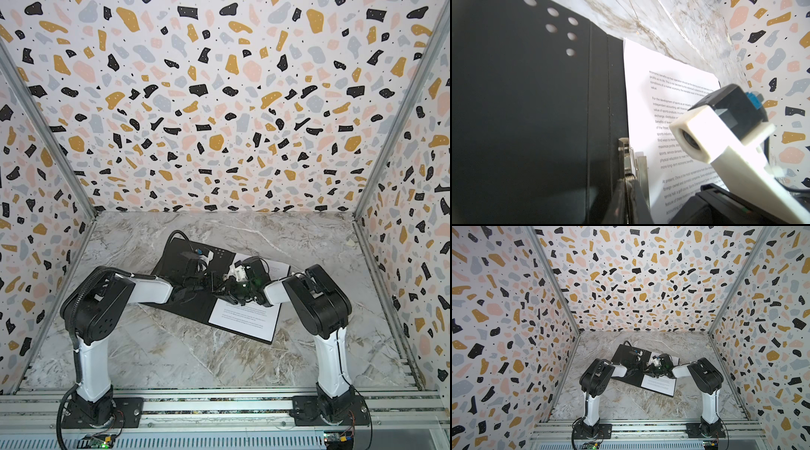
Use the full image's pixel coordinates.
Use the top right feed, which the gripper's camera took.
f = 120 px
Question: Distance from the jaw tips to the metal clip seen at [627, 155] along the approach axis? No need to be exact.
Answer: Roughly 2 centimeters.

